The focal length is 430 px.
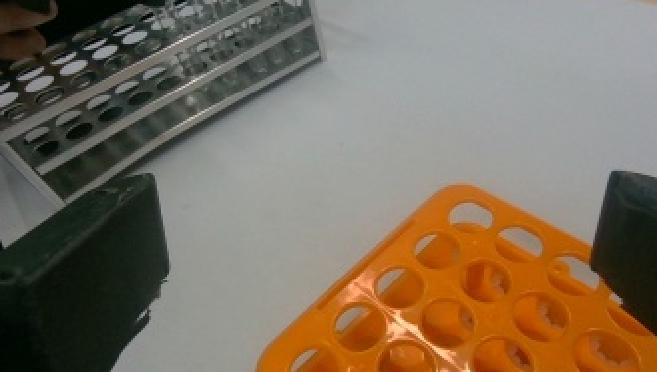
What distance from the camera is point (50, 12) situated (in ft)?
0.982

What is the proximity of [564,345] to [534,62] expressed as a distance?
256 mm

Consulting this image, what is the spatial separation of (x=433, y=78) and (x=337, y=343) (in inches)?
9.68

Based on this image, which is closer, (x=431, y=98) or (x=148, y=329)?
(x=148, y=329)

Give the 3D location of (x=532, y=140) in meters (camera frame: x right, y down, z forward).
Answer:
(0.132, -0.029, 0.272)

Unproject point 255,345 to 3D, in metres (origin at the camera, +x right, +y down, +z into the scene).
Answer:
(-0.035, 0.078, 0.212)

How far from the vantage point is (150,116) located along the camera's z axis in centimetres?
32.6

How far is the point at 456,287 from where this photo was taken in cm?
16.0

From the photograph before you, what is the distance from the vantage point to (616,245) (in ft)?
0.257

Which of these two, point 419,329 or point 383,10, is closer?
point 419,329

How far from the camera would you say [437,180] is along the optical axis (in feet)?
0.866

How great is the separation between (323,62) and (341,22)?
73 mm

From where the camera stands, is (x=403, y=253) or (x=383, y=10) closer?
(x=403, y=253)

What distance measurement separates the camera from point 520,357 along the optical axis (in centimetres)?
14.0

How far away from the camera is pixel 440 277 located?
164mm

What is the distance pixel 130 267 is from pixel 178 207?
8.96 inches

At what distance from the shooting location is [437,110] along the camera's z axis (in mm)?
311
